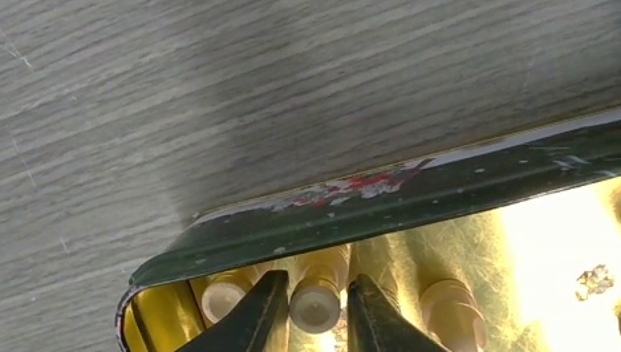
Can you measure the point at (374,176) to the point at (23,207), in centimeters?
11.2 cm.
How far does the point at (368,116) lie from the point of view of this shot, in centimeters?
16.8 cm.
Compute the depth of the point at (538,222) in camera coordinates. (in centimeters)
16.7 cm.
